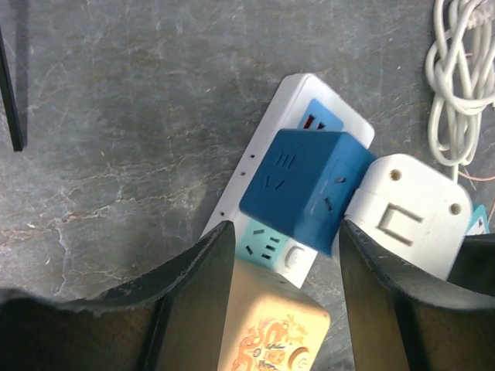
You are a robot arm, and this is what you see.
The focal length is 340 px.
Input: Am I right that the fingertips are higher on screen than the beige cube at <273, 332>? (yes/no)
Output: Yes.
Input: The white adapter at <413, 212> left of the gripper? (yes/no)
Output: No.
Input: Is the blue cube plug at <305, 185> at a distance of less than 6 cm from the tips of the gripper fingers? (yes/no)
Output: Yes.
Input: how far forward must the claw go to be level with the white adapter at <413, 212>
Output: 1.2 cm more.
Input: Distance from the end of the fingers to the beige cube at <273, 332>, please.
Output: Approximately 5.3 cm.
